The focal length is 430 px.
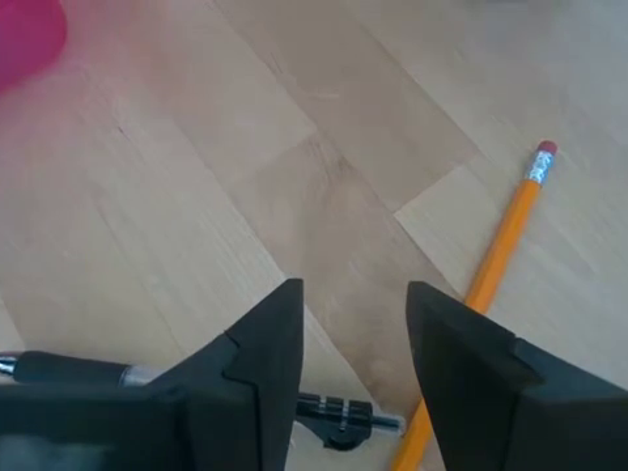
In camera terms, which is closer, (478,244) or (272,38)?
(478,244)

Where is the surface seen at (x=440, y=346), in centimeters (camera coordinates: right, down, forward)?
(2.4, 2.1, 8.2)

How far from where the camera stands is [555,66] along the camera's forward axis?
0.18 m

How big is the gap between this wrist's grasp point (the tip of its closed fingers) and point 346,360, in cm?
4.7

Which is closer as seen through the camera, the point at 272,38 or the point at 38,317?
the point at 38,317

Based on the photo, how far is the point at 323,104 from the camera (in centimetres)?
18.3

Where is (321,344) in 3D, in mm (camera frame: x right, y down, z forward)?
(3, 39, 151)

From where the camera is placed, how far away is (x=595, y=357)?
145mm

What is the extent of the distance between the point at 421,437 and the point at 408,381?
1.8 centimetres

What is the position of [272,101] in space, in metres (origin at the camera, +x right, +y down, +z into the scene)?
(-0.018, -0.058, 0.184)

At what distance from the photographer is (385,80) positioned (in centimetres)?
18.5

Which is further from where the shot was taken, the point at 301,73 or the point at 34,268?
the point at 301,73

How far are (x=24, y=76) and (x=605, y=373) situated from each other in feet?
0.86

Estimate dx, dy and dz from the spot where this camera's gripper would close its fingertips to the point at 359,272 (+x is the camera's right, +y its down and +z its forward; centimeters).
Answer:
(0.6, -0.4, 4.9)

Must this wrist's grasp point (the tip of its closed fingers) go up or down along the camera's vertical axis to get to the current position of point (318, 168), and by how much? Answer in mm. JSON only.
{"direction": "up", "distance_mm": 46}

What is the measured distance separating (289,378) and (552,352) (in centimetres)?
10.8

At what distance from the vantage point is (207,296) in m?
0.16

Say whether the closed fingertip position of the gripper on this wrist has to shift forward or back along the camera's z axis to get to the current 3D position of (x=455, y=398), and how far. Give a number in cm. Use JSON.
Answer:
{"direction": "back", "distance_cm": 3.3}

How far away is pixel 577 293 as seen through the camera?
15.2cm

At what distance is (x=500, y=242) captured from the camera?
0.510 feet

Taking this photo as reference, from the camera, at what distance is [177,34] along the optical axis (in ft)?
0.65

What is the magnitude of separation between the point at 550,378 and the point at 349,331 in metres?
0.10

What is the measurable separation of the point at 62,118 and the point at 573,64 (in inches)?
8.90

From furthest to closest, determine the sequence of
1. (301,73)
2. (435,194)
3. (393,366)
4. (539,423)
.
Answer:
(301,73), (435,194), (393,366), (539,423)

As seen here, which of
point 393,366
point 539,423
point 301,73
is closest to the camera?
point 539,423

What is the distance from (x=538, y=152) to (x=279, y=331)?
14.1cm

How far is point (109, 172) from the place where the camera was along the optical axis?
0.580 ft
